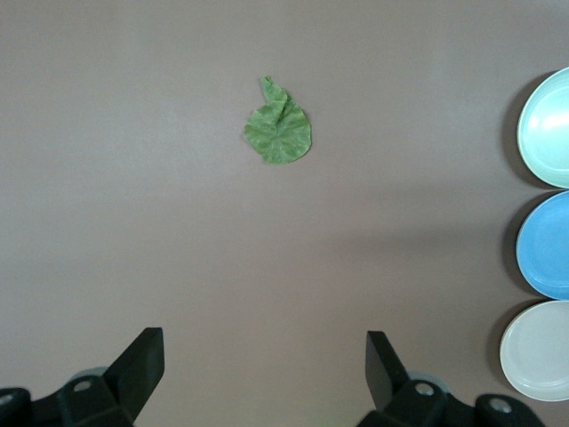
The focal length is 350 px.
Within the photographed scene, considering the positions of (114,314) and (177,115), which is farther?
(114,314)

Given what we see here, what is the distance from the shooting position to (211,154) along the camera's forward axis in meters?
0.609

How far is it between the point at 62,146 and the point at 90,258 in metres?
0.210

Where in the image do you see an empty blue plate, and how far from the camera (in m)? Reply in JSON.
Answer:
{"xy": [547, 245], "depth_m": 0.607}

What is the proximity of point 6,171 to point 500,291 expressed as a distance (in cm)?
93.6

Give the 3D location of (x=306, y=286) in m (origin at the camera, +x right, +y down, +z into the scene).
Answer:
(0.035, 0.128, 0.643)

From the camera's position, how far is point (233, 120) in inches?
23.55

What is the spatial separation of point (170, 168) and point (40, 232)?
0.281m

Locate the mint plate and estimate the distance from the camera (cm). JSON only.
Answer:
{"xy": [547, 130], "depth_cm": 57.6}

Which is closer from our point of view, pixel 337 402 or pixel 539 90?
pixel 539 90

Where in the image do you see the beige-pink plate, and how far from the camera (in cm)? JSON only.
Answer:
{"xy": [537, 351], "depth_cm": 64.3}

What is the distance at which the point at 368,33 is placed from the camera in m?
0.568

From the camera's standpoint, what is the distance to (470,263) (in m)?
0.627

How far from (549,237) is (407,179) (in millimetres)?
274

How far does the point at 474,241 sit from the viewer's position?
0.620 m

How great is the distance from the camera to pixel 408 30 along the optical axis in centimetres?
56.6

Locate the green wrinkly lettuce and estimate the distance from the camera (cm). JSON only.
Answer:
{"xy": [279, 132], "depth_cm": 59.5}

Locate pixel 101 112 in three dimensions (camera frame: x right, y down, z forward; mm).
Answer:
(-327, -184, 602)

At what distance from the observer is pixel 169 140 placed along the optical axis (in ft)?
1.991

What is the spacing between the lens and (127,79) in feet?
1.941

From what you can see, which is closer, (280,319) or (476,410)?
(476,410)
